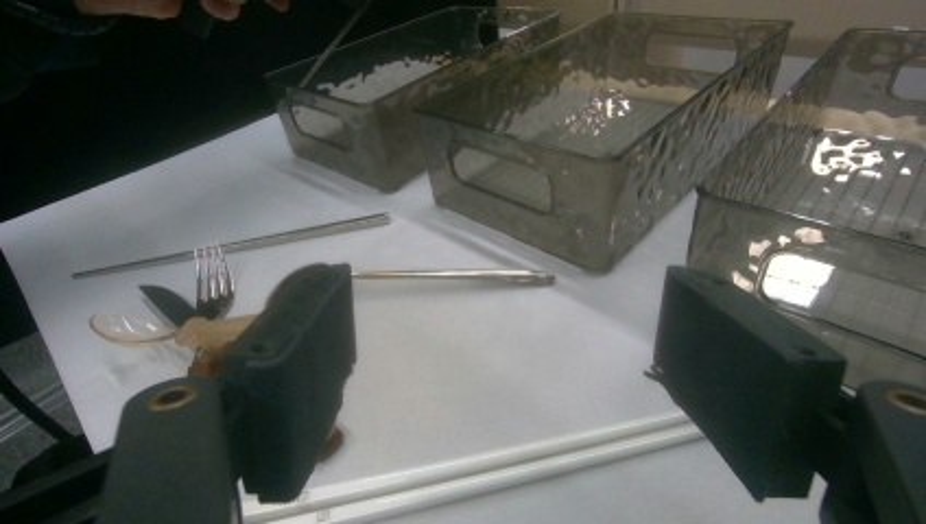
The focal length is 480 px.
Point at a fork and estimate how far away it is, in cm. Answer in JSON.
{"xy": [212, 274], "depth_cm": 32.7}
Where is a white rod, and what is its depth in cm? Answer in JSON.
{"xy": [341, 494], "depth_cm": 20.0}
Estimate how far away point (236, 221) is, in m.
0.385
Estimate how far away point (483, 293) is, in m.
0.284
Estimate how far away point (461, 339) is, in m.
0.258
